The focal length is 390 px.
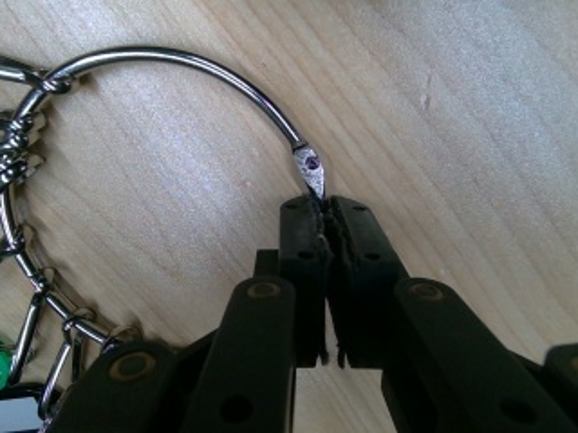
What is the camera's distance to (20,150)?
9.8cm

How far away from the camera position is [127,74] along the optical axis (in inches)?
3.75

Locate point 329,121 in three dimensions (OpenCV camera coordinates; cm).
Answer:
(1.0, -2.4, 9.9)

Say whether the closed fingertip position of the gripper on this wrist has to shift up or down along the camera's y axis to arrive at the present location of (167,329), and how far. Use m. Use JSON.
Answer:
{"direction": "down", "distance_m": 0.028}

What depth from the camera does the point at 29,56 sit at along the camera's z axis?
0.308ft

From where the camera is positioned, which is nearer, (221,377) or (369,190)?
(221,377)

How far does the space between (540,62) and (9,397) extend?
0.600 ft

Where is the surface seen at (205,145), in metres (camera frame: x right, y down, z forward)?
(-0.022, -0.018, 0.101)

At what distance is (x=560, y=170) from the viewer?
0.10 m

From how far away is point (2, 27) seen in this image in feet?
0.30

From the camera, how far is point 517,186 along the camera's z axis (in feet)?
0.34

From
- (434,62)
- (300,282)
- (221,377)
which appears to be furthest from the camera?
(434,62)

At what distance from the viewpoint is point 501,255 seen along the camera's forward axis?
0.363ft

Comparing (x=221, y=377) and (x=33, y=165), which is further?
(x=33, y=165)

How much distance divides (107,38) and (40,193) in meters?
0.05

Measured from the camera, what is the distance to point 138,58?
0.302 ft

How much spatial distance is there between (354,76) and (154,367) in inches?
3.00

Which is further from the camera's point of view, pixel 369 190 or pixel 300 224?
pixel 369 190

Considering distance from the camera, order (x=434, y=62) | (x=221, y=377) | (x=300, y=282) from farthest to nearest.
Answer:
1. (x=434, y=62)
2. (x=300, y=282)
3. (x=221, y=377)

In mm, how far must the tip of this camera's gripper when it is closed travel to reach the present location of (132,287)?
57

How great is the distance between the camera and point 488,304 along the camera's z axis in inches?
4.58

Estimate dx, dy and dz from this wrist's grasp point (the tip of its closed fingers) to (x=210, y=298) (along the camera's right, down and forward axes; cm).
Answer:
(-3.2, 1.8, 0.4)

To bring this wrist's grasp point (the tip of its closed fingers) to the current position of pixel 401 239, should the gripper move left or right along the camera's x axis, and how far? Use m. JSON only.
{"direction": "right", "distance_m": 0.023}

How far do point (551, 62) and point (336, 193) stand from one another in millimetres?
60

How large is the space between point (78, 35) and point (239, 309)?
0.250 ft

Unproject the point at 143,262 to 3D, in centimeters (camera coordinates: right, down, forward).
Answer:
(-4.2, 1.3, 11.3)

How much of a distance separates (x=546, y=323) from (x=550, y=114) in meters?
0.06
